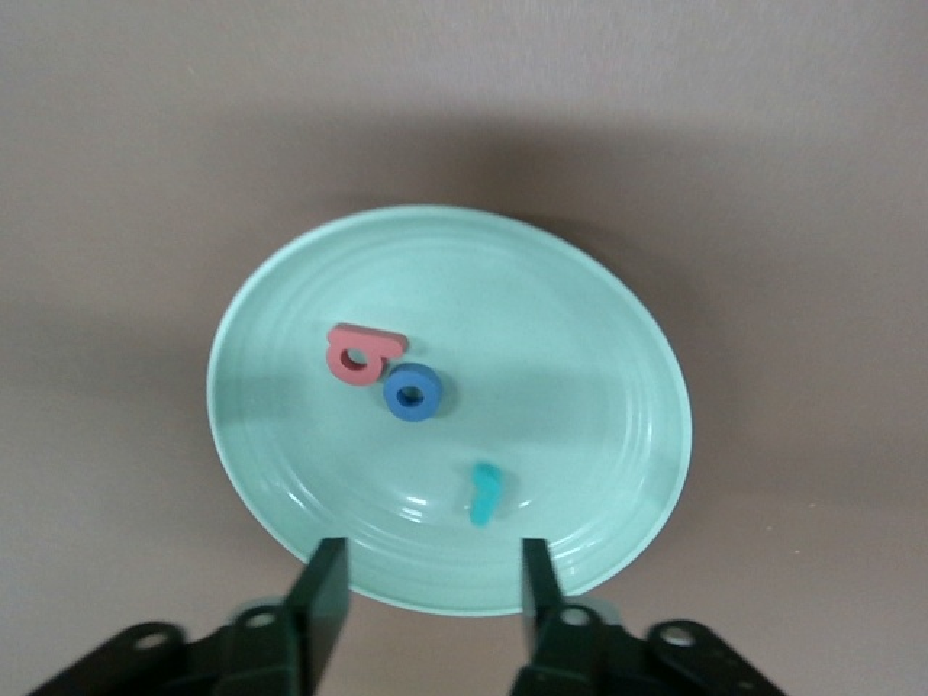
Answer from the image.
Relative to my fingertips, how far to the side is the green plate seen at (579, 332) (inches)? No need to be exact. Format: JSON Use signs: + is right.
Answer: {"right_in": 2}
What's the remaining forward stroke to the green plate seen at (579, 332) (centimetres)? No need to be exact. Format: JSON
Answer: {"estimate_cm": 6}
